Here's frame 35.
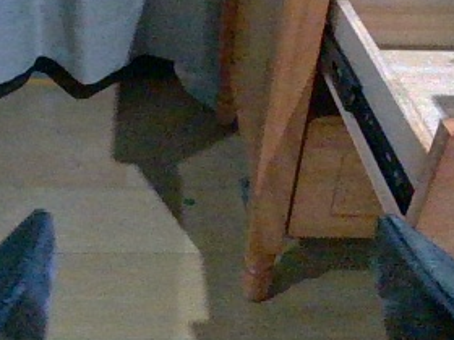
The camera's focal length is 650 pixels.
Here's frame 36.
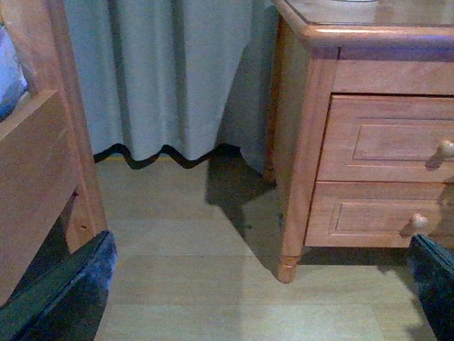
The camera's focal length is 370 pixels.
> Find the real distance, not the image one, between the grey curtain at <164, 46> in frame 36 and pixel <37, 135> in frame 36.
Somewhere around 563 mm.
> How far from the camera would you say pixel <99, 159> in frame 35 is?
Maybe 935 mm.
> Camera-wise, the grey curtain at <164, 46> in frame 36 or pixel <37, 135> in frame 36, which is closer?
Pixel <37, 135> in frame 36, it seems.
